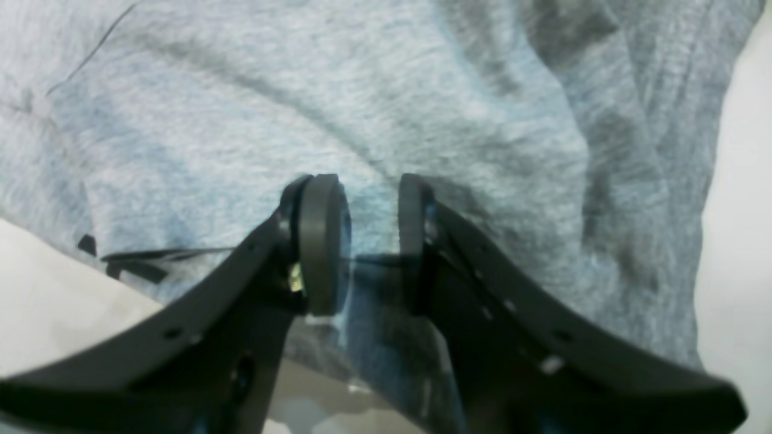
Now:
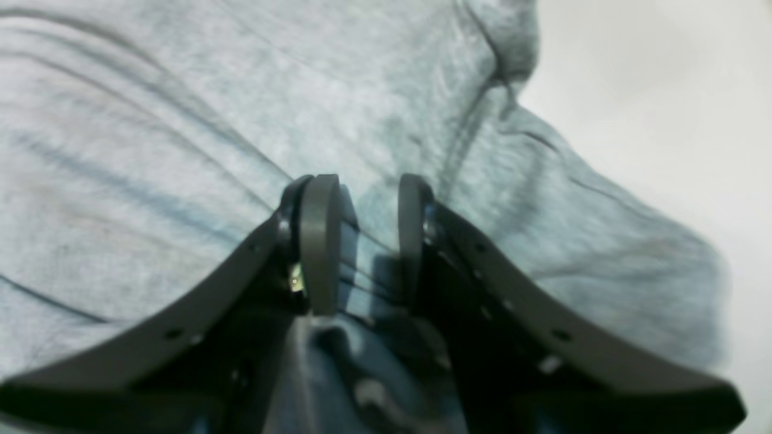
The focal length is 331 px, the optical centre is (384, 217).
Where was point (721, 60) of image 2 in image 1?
out of view
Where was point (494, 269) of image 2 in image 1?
on the gripper
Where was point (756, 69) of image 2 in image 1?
out of view
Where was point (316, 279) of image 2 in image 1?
on the gripper
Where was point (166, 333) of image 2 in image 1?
on the gripper
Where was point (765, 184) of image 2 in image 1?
out of view
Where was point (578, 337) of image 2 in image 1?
on the gripper
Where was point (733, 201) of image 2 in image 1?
out of view
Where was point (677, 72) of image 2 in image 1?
out of view
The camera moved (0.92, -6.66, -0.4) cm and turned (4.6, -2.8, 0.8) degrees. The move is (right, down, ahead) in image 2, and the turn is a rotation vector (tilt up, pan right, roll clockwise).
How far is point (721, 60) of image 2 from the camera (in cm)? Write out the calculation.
Same point in image 1: out of view, so can't triangulate
Estimated depth: about 9.7 cm
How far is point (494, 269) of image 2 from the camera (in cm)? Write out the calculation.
Same point in image 1: it moves with the camera, so can't triangulate
Estimated depth: about 7.2 cm
